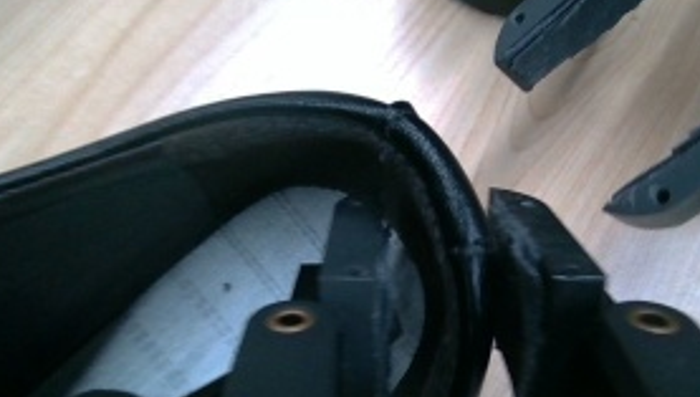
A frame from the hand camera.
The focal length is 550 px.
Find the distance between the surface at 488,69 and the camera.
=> about 7.8 inches
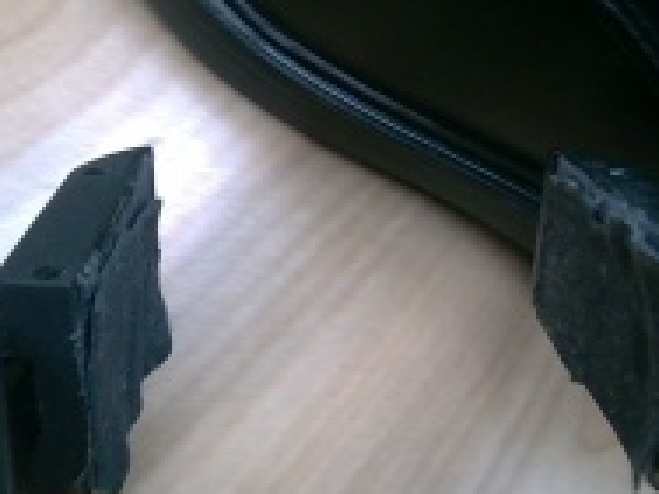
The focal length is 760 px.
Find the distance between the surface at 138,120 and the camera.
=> about 5.5 inches
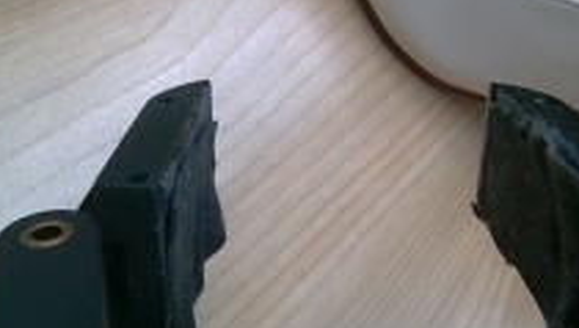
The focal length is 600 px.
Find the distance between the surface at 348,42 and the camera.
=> about 7.1 inches
